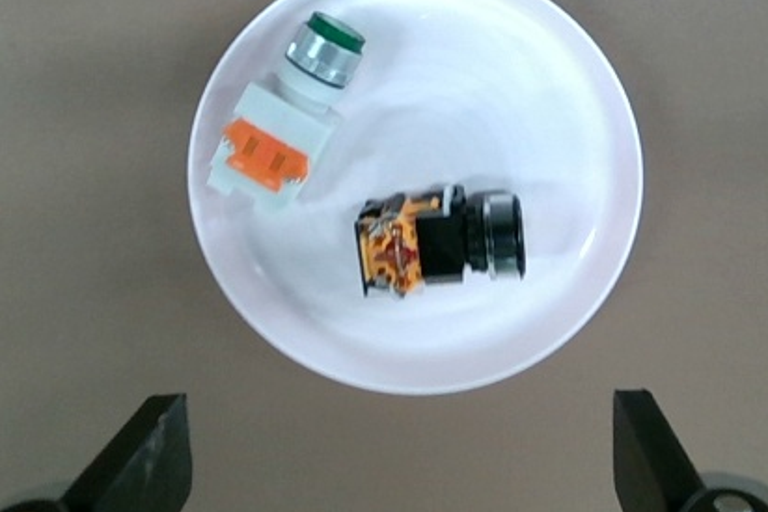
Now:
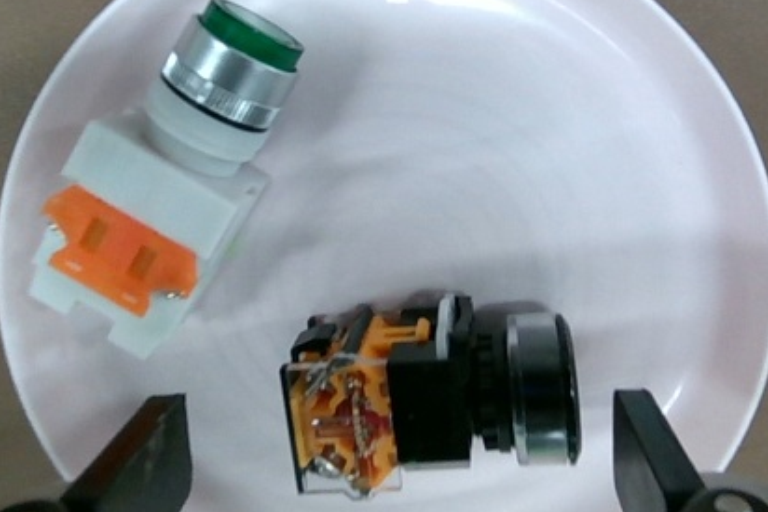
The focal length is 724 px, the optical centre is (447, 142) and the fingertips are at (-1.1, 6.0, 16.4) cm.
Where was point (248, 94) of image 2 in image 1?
[336, 66]
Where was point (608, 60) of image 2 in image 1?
[543, 46]
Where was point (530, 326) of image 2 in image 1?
[497, 202]
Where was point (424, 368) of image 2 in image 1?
[436, 221]
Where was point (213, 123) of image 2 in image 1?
[317, 83]
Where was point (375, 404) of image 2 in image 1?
[408, 243]
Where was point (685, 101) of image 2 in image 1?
[588, 70]
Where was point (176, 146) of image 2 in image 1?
[296, 96]
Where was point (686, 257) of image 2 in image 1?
[590, 162]
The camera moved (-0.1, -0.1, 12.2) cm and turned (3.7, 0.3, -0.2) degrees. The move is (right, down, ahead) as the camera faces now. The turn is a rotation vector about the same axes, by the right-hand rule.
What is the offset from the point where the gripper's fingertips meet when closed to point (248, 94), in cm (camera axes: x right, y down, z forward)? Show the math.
In image 1: (336, 66)
Lens distortion: small
With the camera's turn undone = (336, 66) rotated by (-3.7, -0.3, 0.2) degrees = (333, 113)
Shift in x = 333 − 248 = 85 px
Pixels from centre = 333 − 447 = -114 px
Depth = (focal length × move right − pixels from centre × move ahead) ÷ shift = (724 × (-0.1) − (-114) × 12.2) ÷ 85 = (-72.4 − (-1390.8)) ÷ 85 = 1318.4 ÷ 85 = 15.5 cm
Right of the camera = (x − centre x) × depth ÷ focal length = (248 − 447) × 15.5 ÷ 724 = -4.3 cm
Down from the camera = (y − centre y) × depth ÷ focal length = (94 − 142) × 15.5 ÷ 724 = -1.0 cm
Offset = (right, down, depth) − fingertips = (-4.3, -1.0, 15.5) − (-1.1, 6.0, 16.4) = (-3.2, -7.0, -0.9) cm
If I closed now, would that point be between the fingertips? no
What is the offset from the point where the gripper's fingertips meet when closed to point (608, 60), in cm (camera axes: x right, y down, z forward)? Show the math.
In image 1: (543, 46)
Lens distortion: small
With the camera's turn undone = (543, 46) rotated by (-3.7, -0.3, 0.2) degrees = (539, 94)
Shift in x = 539 − 608 = -69 px
Pixels from centre = 539 − 447 = 92 px
Depth = (focal length × move right − pixels from centre × move ahead) ÷ shift = (724 × (-0.1) − 92 × 12.2) ÷ (-69) = (-72.4 − 1122.4) ÷ (-69) = -1194.8 ÷ (-69) = 17.3 cm
Right of the camera = (x − centre x) × depth ÷ focal length = (608 − 447) × 17.3 ÷ 724 = 3.8 cm
Down from the camera = (y − centre y) × depth ÷ focal length = (60 − 142) × 17.3 ÷ 724 = -2.0 cm
Offset = (right, down, depth) − fingertips = (3.8, -2.0, 17.3) − (-1.1, 6.0, 16.4) = (4.9, -8.0, 0.9) cm
If I closed now, would that point be between the fingertips? no
